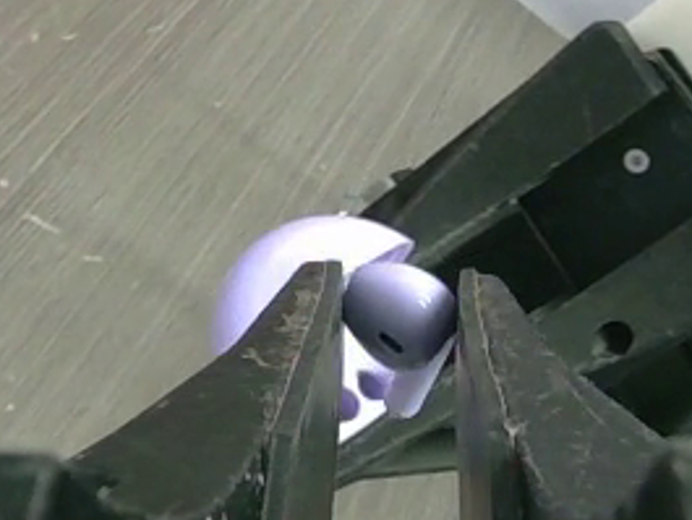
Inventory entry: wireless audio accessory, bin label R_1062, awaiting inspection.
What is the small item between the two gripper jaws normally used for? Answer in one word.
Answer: Listening
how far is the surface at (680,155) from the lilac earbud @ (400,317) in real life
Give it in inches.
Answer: 4.7 inches.
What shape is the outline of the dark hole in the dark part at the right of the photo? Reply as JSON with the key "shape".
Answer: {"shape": "round"}
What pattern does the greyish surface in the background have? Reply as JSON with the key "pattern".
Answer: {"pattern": "diagonal streaks"}
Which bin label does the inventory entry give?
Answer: Bin label R_1062
